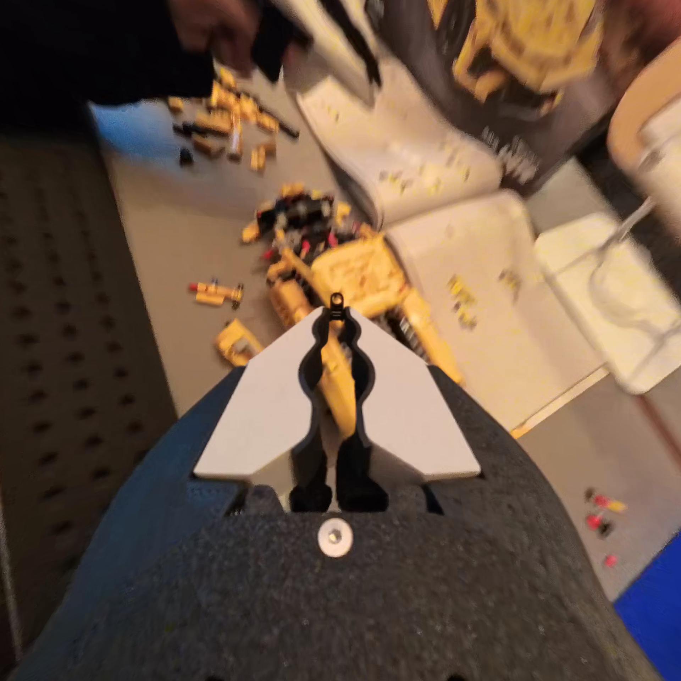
What's the range from the camera to the small black pin seen at 336,303 in centimetres?
approx. 15.2 centimetres

Need the camera-distance difference: the car seen at 342,269 minus pixel 413,645. In centimetres, please.
approx. 19.2 centimetres

From this vantage point, how far off is pixel 284,667 in centimetres?
approx. 3.7 centimetres

Estimate the distance from the camera to pixel 167,29. In centimetres, please.
approx. 22.4 centimetres

Which one is closer up, pixel 81,274 or pixel 307,168?
pixel 81,274

